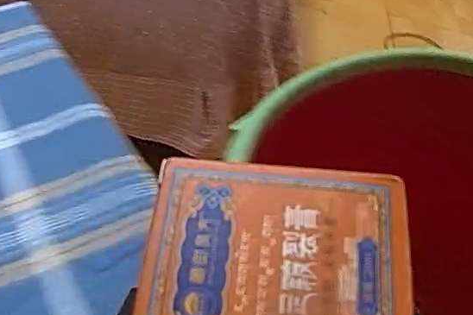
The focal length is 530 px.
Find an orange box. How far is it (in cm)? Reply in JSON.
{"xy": [274, 313], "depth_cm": 8.2}
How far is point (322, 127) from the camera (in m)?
0.313
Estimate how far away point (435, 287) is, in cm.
42.3
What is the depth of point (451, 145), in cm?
34.9
